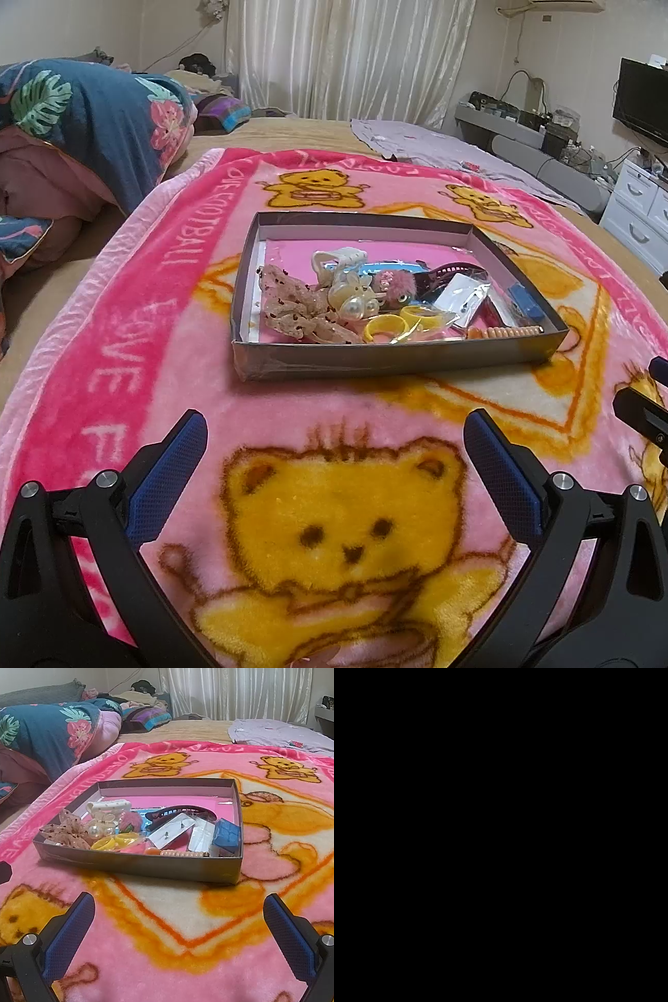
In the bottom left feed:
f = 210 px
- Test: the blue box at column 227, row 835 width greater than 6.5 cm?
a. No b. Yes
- a. No
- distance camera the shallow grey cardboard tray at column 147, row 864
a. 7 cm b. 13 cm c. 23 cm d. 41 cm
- c. 23 cm
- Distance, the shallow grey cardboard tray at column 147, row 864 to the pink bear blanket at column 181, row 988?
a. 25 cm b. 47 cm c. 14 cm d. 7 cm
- c. 14 cm
